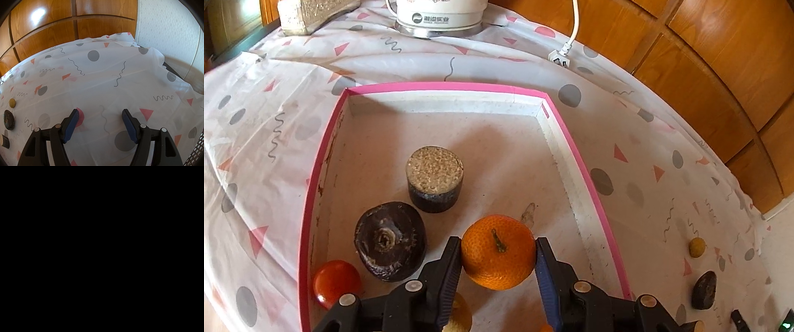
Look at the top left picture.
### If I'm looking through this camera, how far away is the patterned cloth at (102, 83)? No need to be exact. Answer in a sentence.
Looking through the camera, the patterned cloth at (102, 83) is about 160 millimeters away.

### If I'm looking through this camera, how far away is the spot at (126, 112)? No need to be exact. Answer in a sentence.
Looking through the camera, the spot at (126, 112) is about 101 millimeters away.

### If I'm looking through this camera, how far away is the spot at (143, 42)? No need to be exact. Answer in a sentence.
Looking through the camera, the spot at (143, 42) is about 382 millimeters away.

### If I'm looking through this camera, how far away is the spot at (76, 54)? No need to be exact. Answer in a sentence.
Looking through the camera, the spot at (76, 54) is about 197 millimeters away.

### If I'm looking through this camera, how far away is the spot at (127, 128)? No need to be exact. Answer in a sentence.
Looking through the camera, the spot at (127, 128) is about 85 millimeters away.

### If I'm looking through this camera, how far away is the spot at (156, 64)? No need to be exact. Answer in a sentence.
Looking through the camera, the spot at (156, 64) is about 163 millimeters away.

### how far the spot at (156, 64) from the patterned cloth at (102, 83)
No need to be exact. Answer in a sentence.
The straight-line distance between the spot at (156, 64) and the patterned cloth at (102, 83) is 157 millimeters.

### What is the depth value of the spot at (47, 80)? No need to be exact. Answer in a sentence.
Along the camera's viewing axis, the spot at (47, 80) is 174 millimeters out.

